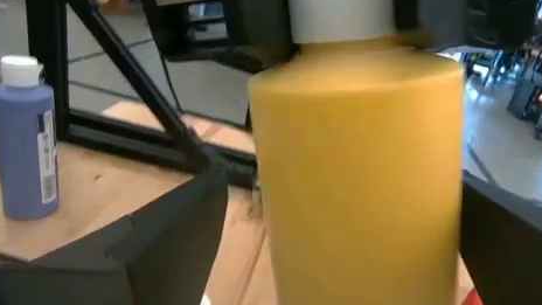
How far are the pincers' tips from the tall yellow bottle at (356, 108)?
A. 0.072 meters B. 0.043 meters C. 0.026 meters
B
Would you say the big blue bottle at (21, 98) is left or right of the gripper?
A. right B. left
B
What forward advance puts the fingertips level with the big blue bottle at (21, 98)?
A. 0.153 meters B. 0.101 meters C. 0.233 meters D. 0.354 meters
C
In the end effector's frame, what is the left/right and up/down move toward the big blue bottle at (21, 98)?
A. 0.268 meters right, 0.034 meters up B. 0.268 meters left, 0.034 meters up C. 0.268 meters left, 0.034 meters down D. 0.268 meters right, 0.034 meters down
C
